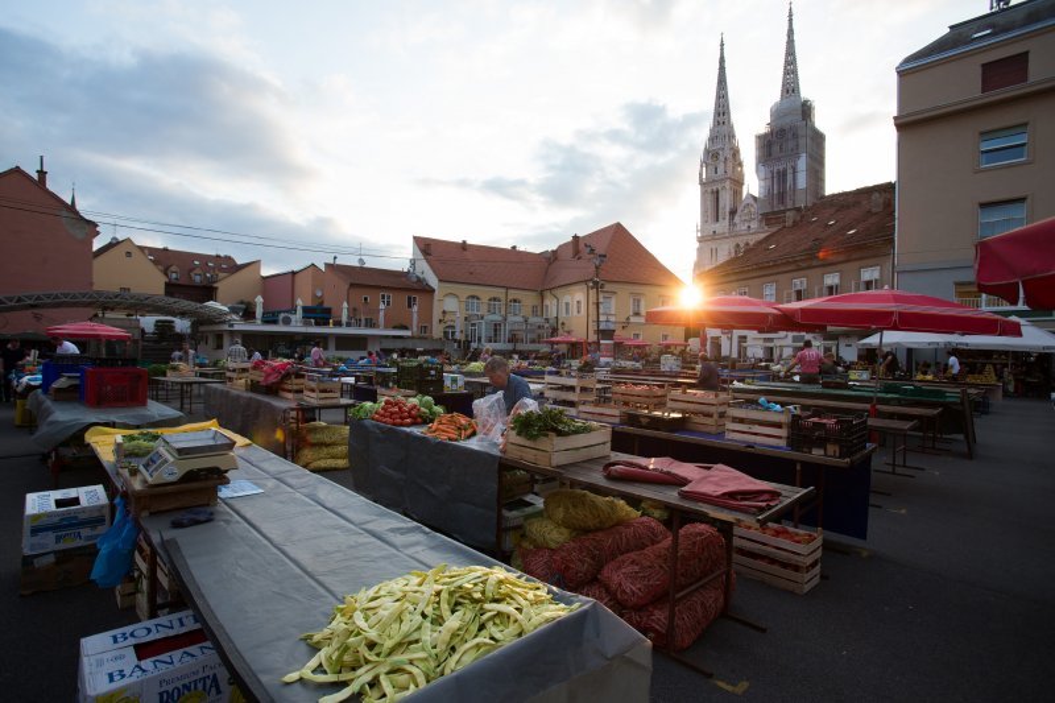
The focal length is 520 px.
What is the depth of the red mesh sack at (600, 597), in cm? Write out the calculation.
Edge pixels: (578, 589), (621, 613)
Actual size ≈ 39.5 cm
Size in the image = √((621 − 578)² + (613 − 589)²) = 49 px
Distance from the camera = focal length × actual size / size in the image = 520 × 39.5 / 49 = 419.2 cm
